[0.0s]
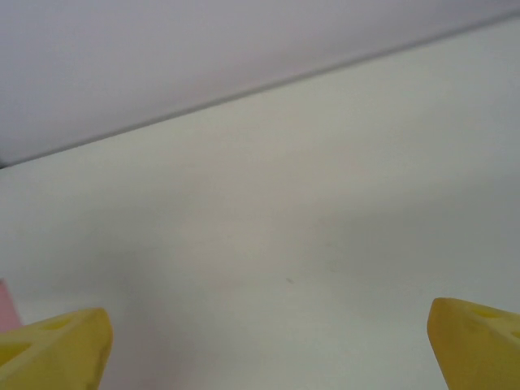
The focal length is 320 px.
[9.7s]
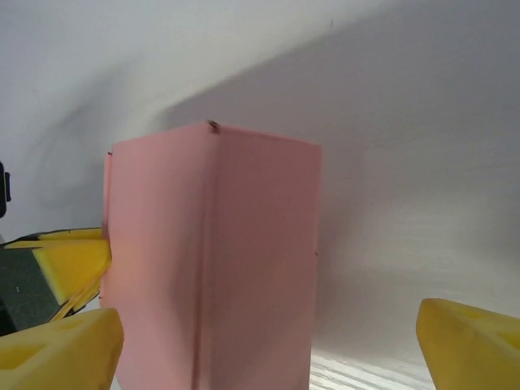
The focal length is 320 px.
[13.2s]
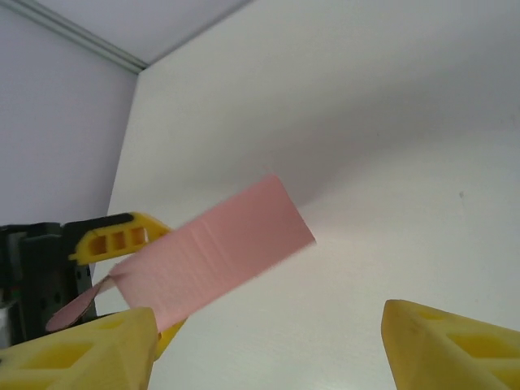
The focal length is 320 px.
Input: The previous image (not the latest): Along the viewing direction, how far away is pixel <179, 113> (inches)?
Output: 8.4
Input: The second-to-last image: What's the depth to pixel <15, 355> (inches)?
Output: 2.9
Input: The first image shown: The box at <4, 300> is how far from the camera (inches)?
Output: 17.7
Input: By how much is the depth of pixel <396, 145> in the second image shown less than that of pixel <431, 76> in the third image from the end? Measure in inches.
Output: 11.2
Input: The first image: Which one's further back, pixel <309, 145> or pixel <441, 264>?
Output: pixel <309, 145>
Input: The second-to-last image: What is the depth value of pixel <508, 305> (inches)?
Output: 4.2
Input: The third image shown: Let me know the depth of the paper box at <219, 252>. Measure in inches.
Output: 6.5
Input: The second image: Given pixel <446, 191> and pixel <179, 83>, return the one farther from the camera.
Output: pixel <179, 83>
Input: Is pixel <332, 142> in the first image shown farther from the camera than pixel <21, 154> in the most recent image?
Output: No
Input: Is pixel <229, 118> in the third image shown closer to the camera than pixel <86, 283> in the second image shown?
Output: No
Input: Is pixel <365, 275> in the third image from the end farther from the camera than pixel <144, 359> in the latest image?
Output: Yes
